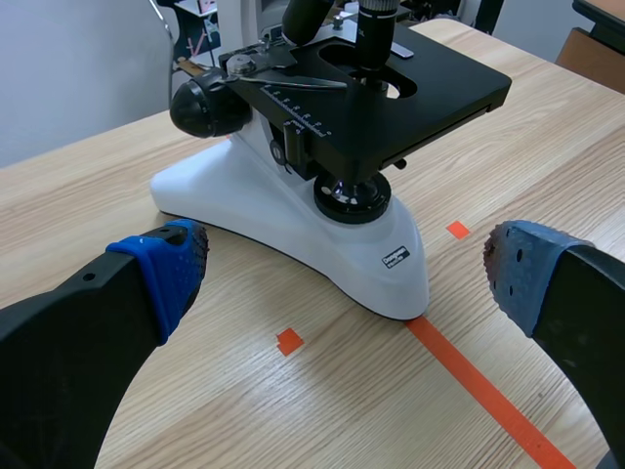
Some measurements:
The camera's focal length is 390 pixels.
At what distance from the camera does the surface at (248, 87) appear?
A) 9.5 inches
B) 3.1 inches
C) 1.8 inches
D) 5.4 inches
A)
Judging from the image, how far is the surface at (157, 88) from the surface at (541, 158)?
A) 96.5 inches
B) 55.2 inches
B)
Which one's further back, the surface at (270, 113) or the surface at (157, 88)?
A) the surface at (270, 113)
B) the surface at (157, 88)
B)
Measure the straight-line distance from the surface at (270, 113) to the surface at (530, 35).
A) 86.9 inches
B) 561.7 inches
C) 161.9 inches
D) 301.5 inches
A)
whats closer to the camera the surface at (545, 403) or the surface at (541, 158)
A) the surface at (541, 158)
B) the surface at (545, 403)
B)
